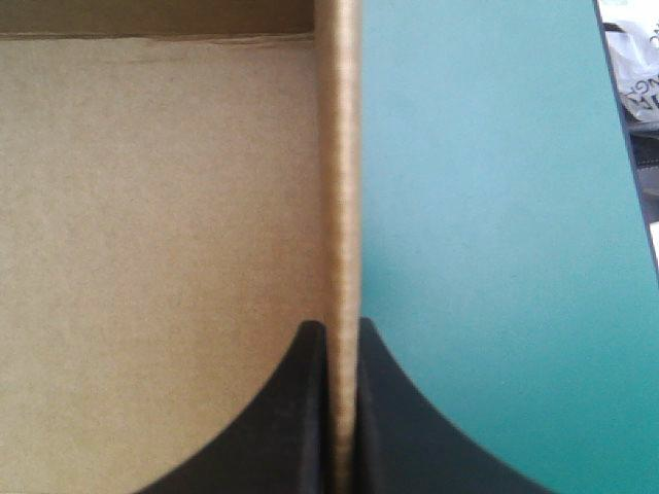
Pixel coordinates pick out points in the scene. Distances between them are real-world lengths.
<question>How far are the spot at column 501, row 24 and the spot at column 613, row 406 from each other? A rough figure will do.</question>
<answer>About 179 millimetres, straight-line.</answer>
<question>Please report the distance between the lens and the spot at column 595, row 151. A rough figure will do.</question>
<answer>That's 231 millimetres.</answer>
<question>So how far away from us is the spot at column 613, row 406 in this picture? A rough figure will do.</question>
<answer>I'd say 232 millimetres.</answer>
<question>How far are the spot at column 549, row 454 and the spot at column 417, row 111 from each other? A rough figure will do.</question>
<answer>About 165 millimetres.</answer>
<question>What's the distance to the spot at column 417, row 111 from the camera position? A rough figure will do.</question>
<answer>226 millimetres or so.</answer>
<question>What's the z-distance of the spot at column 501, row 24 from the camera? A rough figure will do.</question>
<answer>227 millimetres from the camera.</answer>
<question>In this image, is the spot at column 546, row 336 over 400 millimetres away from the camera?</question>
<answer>No</answer>
